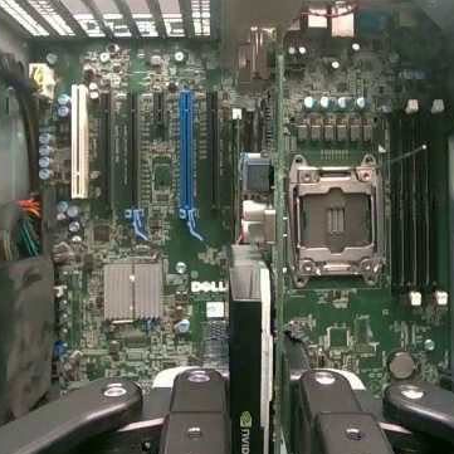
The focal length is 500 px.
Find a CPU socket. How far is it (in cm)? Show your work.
Position in the image: (335, 201)
Opposite edges: (337, 167), (337, 274)
Size in the image = 274 - 167 = 107 px
Actual size: about 8.3 cm
Depth = focal length * actual size / size in the image = 500 * 8.3 / 107 = 38.8 cm
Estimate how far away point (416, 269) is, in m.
0.39
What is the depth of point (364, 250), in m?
0.39
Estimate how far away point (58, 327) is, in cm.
38.1
